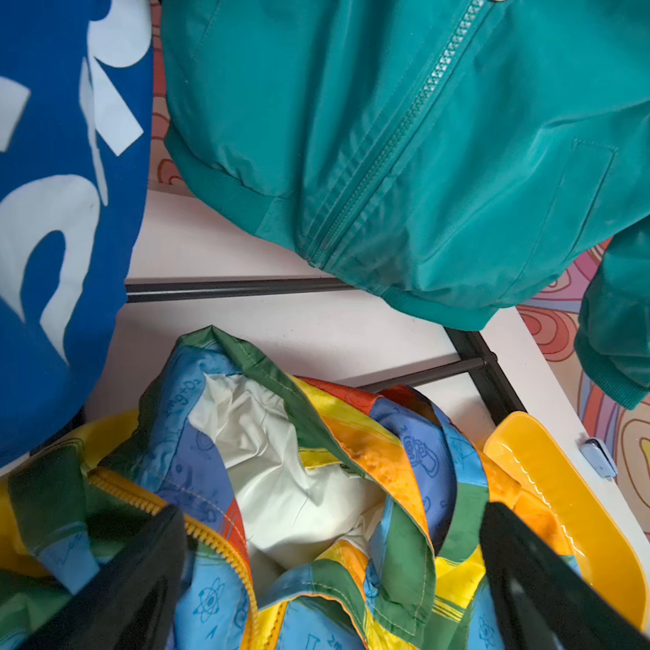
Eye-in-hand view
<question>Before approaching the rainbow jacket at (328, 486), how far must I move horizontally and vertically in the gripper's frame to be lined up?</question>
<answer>left: 0.1 in, down: 5.5 in</answer>
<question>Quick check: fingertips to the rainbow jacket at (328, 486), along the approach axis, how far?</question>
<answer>5.1 in</answer>
